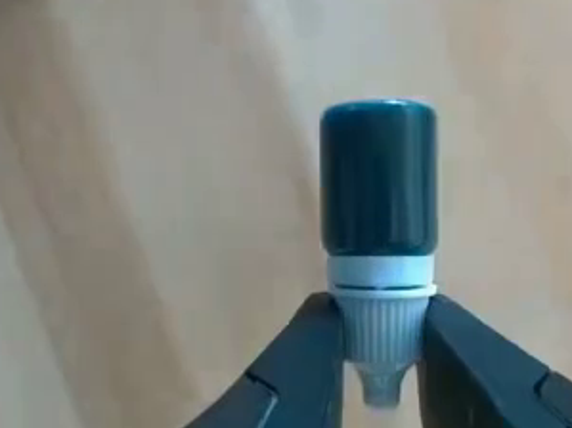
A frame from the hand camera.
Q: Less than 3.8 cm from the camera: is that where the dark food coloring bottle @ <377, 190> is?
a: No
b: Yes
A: a
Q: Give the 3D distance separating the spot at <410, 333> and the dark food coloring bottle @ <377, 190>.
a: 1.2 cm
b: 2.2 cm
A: b
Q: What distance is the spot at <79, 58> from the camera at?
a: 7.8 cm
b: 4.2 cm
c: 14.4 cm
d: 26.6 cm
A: c
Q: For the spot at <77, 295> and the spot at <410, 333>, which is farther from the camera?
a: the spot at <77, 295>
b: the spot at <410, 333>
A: a
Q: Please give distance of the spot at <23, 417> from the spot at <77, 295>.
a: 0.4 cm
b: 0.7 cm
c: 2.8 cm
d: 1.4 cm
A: c
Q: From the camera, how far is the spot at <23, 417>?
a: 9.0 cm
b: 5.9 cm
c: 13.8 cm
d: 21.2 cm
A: c
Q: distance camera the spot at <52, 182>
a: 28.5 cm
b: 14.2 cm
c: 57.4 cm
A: b
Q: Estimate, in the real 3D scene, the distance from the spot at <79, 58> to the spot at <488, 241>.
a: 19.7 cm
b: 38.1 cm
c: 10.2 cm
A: c
